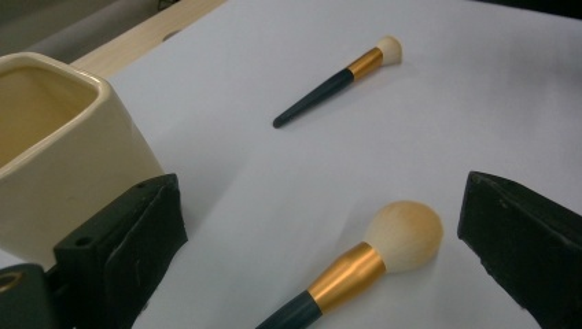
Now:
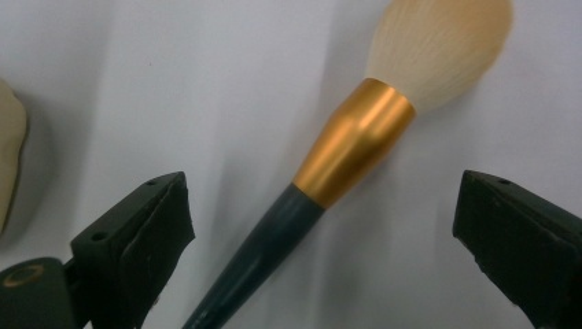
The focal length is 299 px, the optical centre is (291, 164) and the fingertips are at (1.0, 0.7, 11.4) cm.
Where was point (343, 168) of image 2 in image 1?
[338, 289]
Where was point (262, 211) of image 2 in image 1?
[280, 305]
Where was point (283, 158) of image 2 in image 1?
[303, 278]
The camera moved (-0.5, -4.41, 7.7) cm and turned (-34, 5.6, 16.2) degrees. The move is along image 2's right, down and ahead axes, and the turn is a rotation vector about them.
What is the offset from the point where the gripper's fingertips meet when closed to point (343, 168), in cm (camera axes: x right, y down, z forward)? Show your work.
Match in image 1: (338, 289)
Lens distortion: small
Corrected for the turn = (338, 289) rotated by (34, -5.6, -16.2) degrees = (313, 93)
Disparity in y = 93 - 168 = -75 px
Pixels from centre = 93 - 164 = -71 px
Depth = (focal length * move down - pixels from centre * move ahead) / disparity = (299 * (-4.41) - (-71) * 7.7) / (-75) = (-1318.59 - (-546.7)) / (-75) = -771.89 / (-75) = 10.3 cm
Right of the camera = (x - centre x) * depth / focal length = (343 - 291) * 10.3 / 299 = 1.8 cm
Down from the camera = (y - centre y) * depth / focal length = (168 - 164) * 10.3 / 299 = 0.1 cm
Offset = (right, down, depth) - fingertips = (1.8, 0.1, 10.3) - (1.0, 0.7, 11.4) = (0.8, -0.6, -1.1) cm
Between the fingers? yes
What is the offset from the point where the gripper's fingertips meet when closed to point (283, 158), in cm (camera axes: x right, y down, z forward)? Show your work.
Match in image 1: (303, 278)
Lens distortion: small
Corrected for the turn = (303, 278) rotated by (34, -5.6, -16.2) degrees = (278, 93)
Disparity in y = 93 - 158 = -65 px
Pixels from centre = 93 - 164 = -71 px
Depth = (focal length * move down - pixels from centre * move ahead) / disparity = (299 * (-4.41) - (-71) * 7.7) / (-65) = (-1318.59 - (-546.7)) / (-65) = -771.89 / (-65) = 11.9 cm
Right of the camera = (x - centre x) * depth / focal length = (283 - 291) * 11.9 / 299 = -0.3 cm
Down from the camera = (y - centre y) * depth / focal length = (158 - 164) * 11.9 / 299 = -0.2 cm
Offset = (right, down, depth) - fingertips = (-0.3, -0.2, 11.9) - (1.0, 0.7, 11.4) = (-1.3, -0.9, 0.5) cm
Between the fingers? maybe
